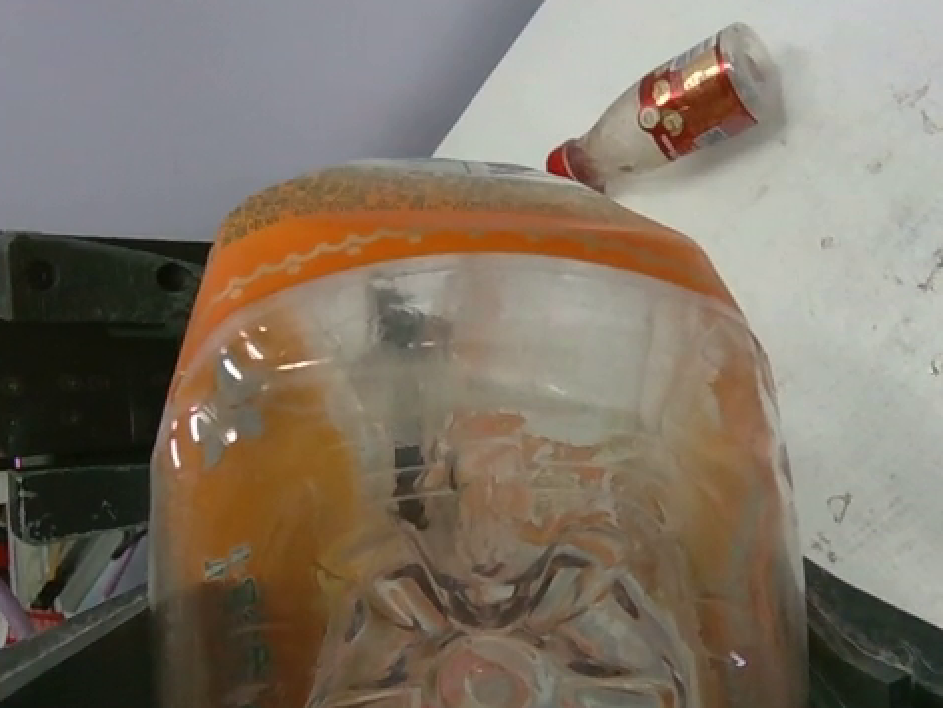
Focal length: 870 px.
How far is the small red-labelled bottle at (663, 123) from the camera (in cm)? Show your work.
True size ≈ 5.1 cm
Edges: (641, 78), (680, 156)
Size in the image = sqrt((680 - 641)^2 + (156 - 78)^2) = 87 px
Depth = focal length * true size / size in the image = 870 * 5.1 / 87 = 51.0 cm
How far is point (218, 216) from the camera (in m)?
0.72
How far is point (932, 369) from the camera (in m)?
0.40
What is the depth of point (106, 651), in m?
0.09
